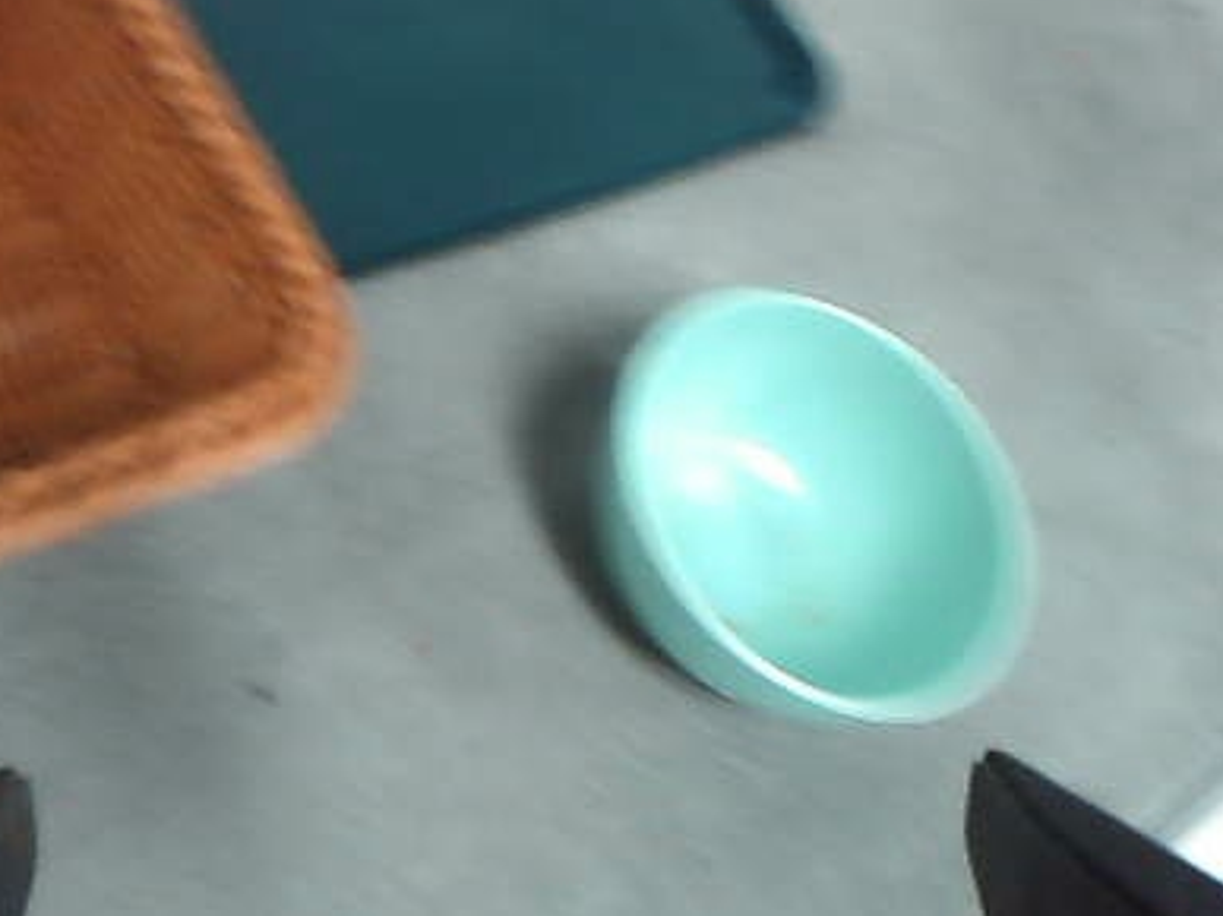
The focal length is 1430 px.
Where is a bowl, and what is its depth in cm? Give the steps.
Location: (810, 503)
Edges: (601, 464), (1034, 555)
Size in pixels = √((1034 − 601)² + (555 − 464)²) = 442 px
Real size ≈ 12.6 cm
Distance from the camera = focal length × real size / size in pixels = 1430 × 12.6 / 442 = 40.8 cm
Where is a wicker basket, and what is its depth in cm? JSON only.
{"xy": [143, 273], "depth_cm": 36.0}
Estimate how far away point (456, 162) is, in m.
0.447
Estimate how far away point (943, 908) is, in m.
0.403
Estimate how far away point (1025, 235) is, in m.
0.544
